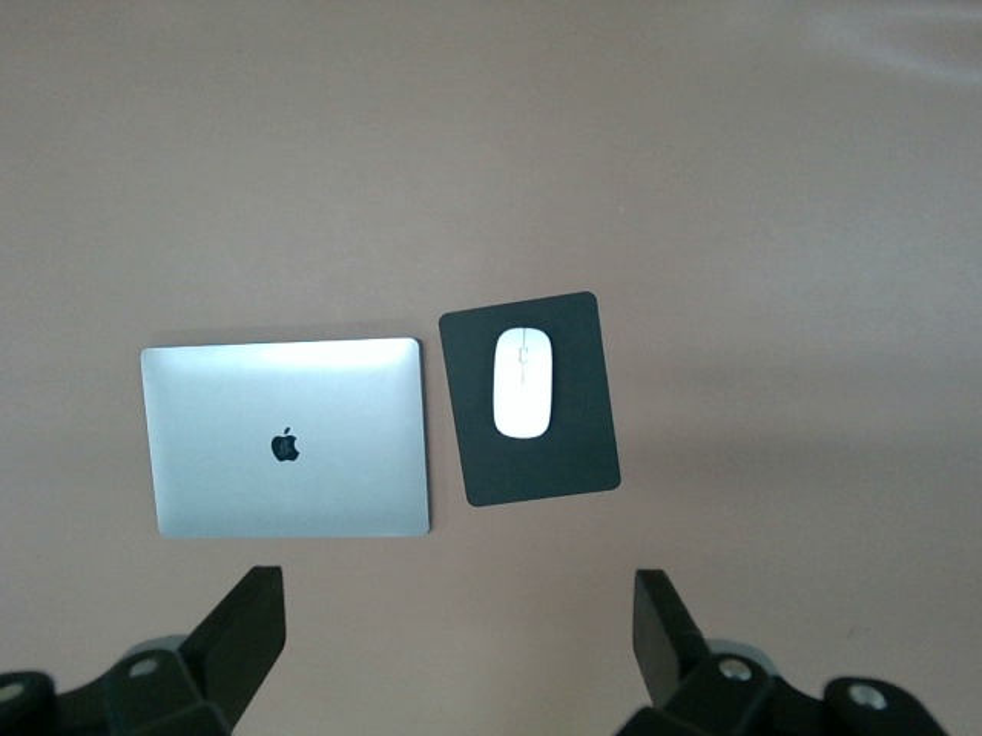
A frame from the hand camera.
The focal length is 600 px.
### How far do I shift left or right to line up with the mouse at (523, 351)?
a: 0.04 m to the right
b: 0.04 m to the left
a

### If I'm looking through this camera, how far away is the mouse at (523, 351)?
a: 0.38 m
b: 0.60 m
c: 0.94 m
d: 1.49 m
b

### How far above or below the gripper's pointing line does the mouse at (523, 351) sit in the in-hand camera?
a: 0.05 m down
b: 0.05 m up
b

